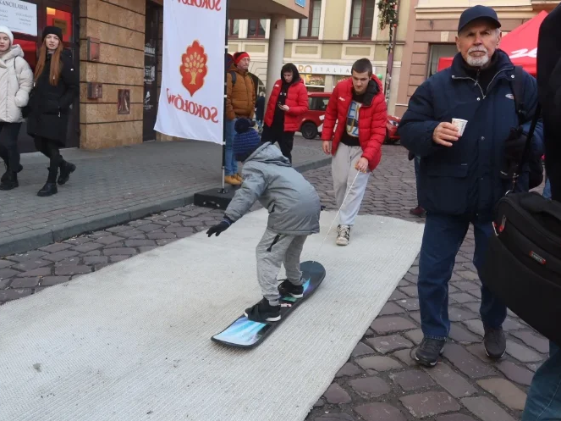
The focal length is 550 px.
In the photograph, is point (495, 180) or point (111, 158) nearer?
point (495, 180)

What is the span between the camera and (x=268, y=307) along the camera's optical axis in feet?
11.5

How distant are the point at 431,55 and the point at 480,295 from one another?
22.4 m

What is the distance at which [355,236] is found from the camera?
585 centimetres

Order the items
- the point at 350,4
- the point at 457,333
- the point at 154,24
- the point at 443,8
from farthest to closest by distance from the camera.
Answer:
the point at 350,4, the point at 443,8, the point at 154,24, the point at 457,333

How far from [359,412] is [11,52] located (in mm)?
5670

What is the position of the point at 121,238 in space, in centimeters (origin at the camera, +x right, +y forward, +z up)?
(-155, 532, -27)

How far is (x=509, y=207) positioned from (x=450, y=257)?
4.04 ft

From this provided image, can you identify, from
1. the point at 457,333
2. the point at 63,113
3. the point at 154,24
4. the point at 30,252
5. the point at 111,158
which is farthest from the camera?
the point at 154,24

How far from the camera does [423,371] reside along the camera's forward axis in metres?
3.09

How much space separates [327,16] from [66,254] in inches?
1040

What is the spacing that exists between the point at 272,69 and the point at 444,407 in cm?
1392

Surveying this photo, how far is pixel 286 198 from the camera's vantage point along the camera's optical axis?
3416 mm

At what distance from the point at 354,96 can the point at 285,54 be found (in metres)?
25.1

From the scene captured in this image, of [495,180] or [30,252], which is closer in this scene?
[495,180]

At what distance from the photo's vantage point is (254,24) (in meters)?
30.2

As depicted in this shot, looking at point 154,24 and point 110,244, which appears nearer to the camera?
point 110,244

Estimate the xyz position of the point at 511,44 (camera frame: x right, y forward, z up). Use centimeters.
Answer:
(517, 1244, 371)

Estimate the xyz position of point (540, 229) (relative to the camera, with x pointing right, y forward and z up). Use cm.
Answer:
(78, 166, -6)

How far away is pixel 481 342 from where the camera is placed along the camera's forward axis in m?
3.50

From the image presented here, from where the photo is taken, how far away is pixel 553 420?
177 cm

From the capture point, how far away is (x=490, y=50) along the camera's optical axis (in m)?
2.80

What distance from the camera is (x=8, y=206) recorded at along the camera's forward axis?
5.76 meters
